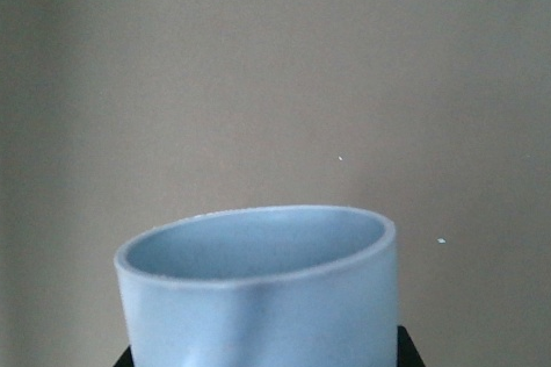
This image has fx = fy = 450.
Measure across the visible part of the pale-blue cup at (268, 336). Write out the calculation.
Physical size ≈ 6.9 cm
Opposite edges: (129, 336), (396, 336)
Size in the image = 396 - 129 = 267 px
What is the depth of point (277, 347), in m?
0.095
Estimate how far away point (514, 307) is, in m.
0.569
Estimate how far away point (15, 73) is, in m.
0.471
